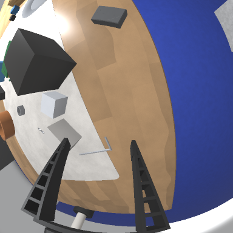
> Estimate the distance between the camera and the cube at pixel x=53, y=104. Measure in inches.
I'd say 5.5 in.
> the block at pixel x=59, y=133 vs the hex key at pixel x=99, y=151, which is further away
Farther: the hex key
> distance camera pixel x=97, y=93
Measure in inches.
6.2 in or so.
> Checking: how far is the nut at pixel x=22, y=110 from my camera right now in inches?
I'd estimate 7.7 in.
